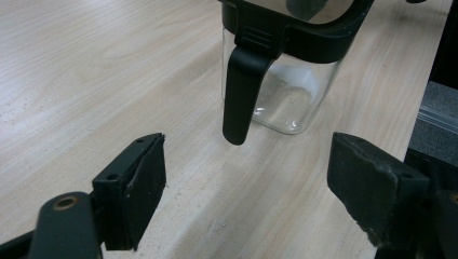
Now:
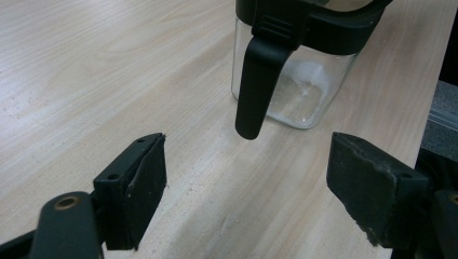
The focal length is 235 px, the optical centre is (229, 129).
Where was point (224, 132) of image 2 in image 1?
[213, 137]
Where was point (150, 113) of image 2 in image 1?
[142, 119]
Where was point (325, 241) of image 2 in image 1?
[310, 244]
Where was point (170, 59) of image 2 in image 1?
[163, 66]
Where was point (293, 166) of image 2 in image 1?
[280, 171]
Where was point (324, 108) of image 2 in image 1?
[311, 114]
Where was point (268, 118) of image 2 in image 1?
[257, 123]
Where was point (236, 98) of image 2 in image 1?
[223, 104]
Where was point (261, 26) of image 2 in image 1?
[243, 36]
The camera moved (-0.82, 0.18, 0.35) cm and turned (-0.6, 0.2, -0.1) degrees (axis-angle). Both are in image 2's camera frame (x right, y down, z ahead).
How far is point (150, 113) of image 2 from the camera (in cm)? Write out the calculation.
Same point in image 1: (142, 119)
Lens distortion: small
Without the rotation = (142, 119) rotated by (0.6, -0.2, 0.1) degrees = (141, 116)
Parallax in x = 141 - 150 = -9 px, too small to triangulate
Depth ≈ 17.6 cm
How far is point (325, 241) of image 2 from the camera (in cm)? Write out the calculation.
Same point in image 1: (310, 244)
Lens distortion: small
Without the rotation = (310, 244) rotated by (0.6, -0.2, 0.1) degrees = (308, 241)
Parallax in x = 308 - 325 = -17 px
Pixels from centre = 308 - 229 = 79 px
Depth = (focal length × move right - pixels from centre × move ahead) / parallax = (235 × (-0.82) - 79 × 0.35) / (-17) = (-192.7 - 27.65) / (-17) = -220.35 / (-17) = 13.0 cm
